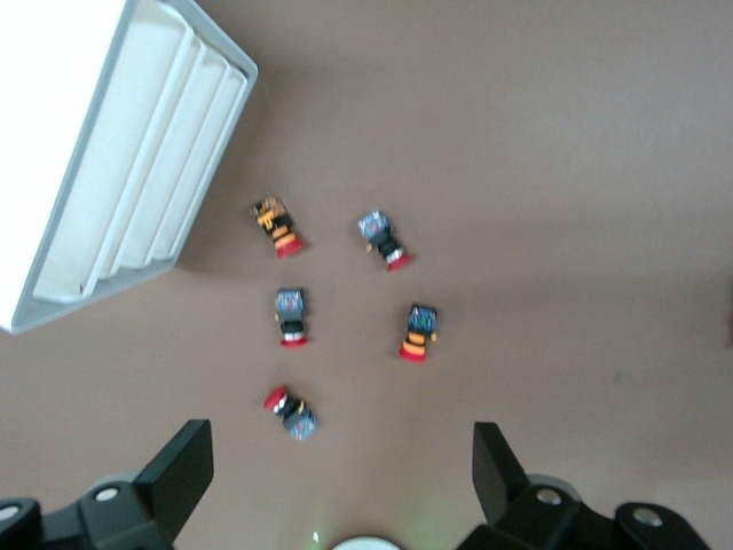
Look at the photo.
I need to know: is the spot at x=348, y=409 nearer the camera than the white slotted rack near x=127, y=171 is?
No.
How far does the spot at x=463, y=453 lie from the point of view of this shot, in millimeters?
663 millimeters.
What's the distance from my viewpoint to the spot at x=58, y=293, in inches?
15 inches.
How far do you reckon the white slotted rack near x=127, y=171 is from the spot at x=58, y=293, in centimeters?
12 centimeters.
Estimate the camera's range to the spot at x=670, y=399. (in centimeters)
65 centimeters.
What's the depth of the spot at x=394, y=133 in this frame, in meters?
0.57 meters.
